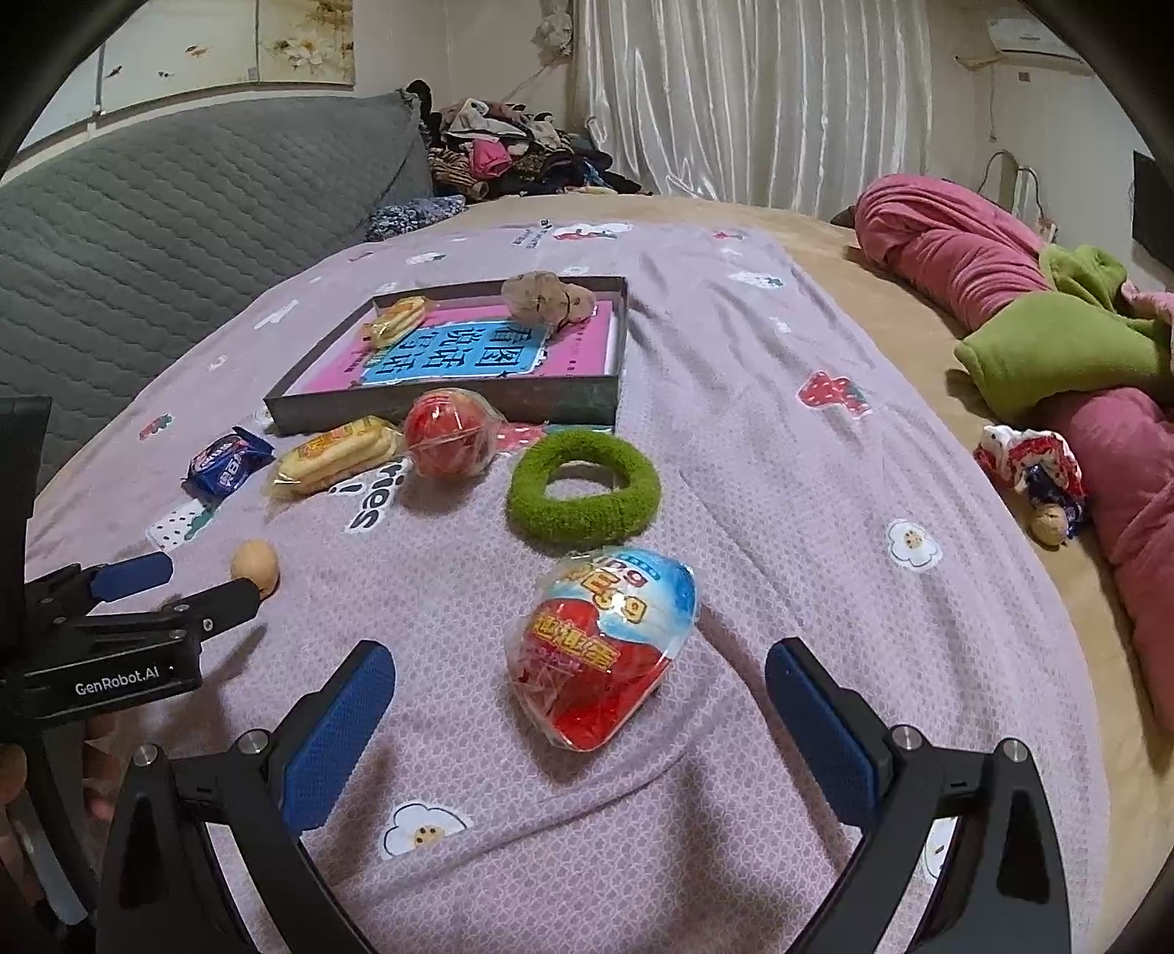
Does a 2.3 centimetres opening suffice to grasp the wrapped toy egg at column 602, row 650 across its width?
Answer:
no
